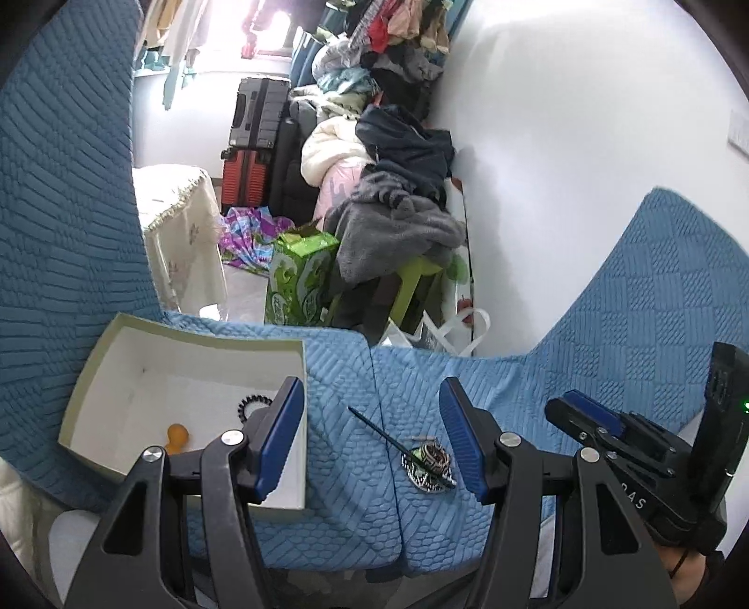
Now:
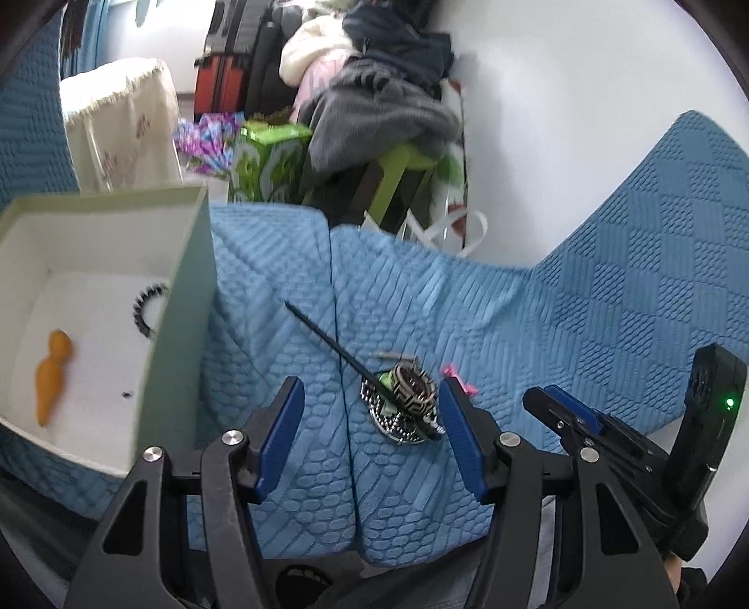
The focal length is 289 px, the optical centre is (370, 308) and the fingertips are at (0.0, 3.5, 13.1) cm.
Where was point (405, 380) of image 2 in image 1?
[429, 453]
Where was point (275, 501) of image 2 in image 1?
[351, 529]
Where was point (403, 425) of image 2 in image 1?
[430, 480]
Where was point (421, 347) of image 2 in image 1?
[439, 430]
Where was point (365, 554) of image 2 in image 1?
[408, 564]
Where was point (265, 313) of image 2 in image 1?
[335, 415]
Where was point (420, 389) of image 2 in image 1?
[439, 457]
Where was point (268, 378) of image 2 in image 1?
[342, 456]
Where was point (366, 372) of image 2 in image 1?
[404, 449]
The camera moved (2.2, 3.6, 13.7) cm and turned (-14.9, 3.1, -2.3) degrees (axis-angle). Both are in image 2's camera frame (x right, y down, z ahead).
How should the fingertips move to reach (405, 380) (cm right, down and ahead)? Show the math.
In image 1: (429, 453)
Lens distortion: too large to triangulate
Depth: about 22.8 cm
Right of the camera = (x - centre x) * depth / focal length = (405 - 370) * 22.8 / 289 = 2.8 cm
Down from the camera = (y - centre y) * depth / focal length = (380 - 308) * 22.8 / 289 = 5.7 cm
From the fingertips = (right, down, depth) - fingertips = (2.8, 5.7, 22.8) - (0.0, 3.5, 13.1) = (2.8, 2.2, 9.7) cm
Between the fingers? no
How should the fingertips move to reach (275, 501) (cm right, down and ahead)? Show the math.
In image 1: (351, 529)
Lens distortion: too large to triangulate
Depth: about 15.9 cm
Right of the camera: about -6.6 cm
Down from the camera: about 13.3 cm
From the fingertips = (right, down, depth) - fingertips = (-6.6, 13.3, 15.9) - (0.0, 3.5, 13.1) = (-6.6, 9.8, 2.8) cm
Between the fingers? no
